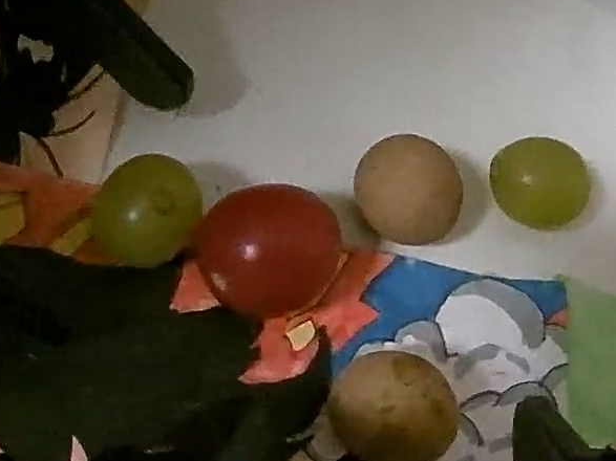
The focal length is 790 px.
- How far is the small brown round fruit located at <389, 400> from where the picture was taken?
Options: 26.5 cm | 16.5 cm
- 16.5 cm
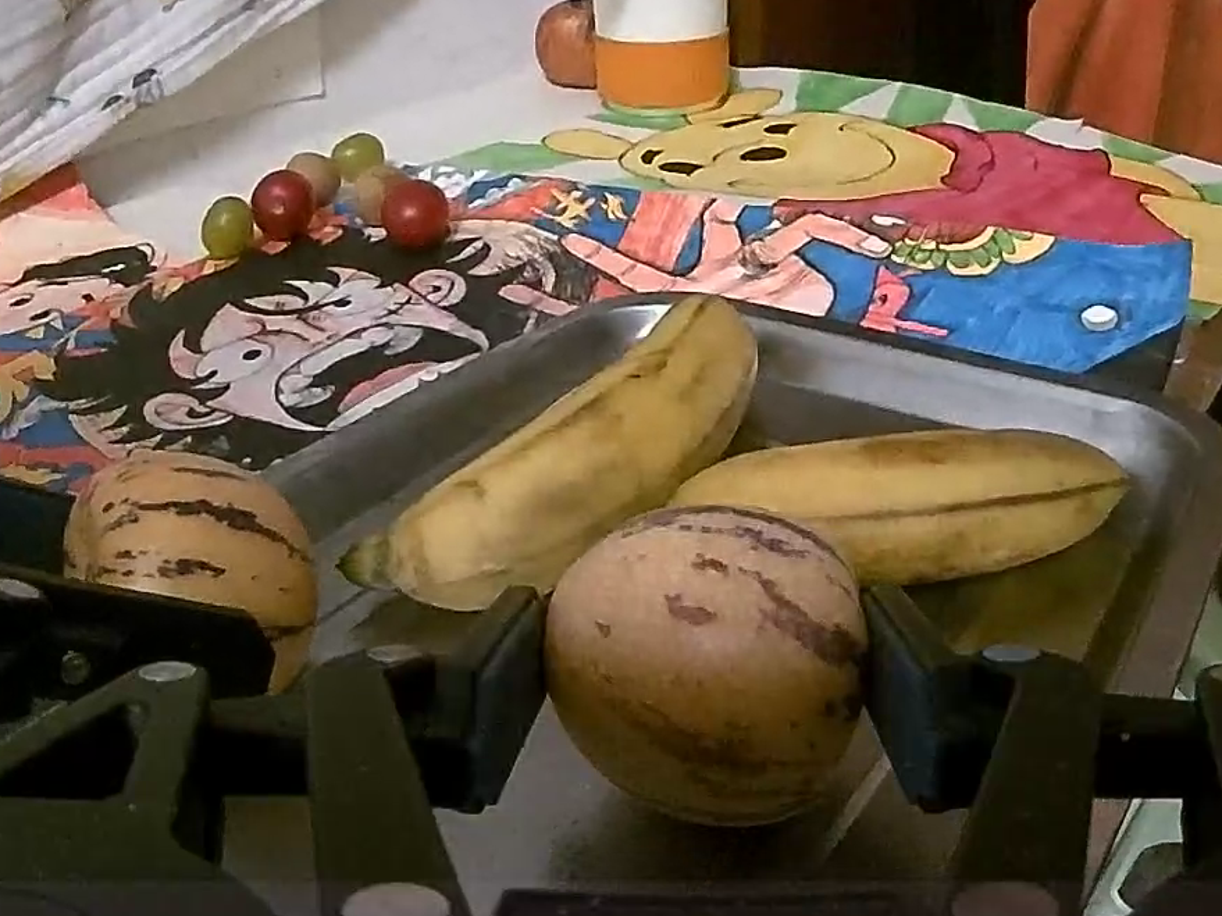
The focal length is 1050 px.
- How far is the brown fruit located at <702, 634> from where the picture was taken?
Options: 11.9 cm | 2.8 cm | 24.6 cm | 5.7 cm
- 11.9 cm
